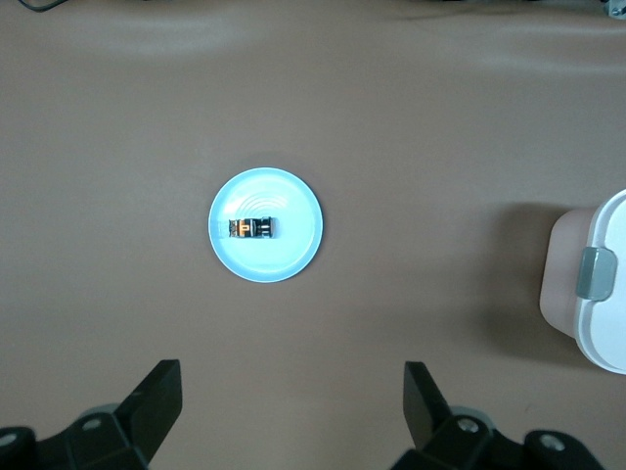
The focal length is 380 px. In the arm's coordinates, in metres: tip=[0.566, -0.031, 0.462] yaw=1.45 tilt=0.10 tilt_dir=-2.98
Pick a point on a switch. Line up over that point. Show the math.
Switch: at (251, 227)
Spot straight below the gripper: (318, 278)
Offset right in the image ≈ -0.102 m
Offset up in the image ≈ 0.085 m
Image right, in the arm's axes = (cos(yaw), sin(yaw)) = (cos(1.45), sin(1.45)) = (0.121, 0.993)
Image up, in the arm's axes = (-sin(yaw), cos(yaw)) = (-0.993, 0.121)
Move = offset right * image right + offset up * image up = -0.102 * (0.121, 0.993) + 0.085 * (-0.993, 0.121) = (-0.097, -0.091) m
Goal = tip + move = (0.566, -0.031) + (-0.097, -0.091) = (0.469, -0.122) m
Distance to move = sqrt((-0.097)^2 + (-0.091)^2) = 0.133 m
Lined up to begin with (within 0.02 m)? 0.133 >= 0.02, so no
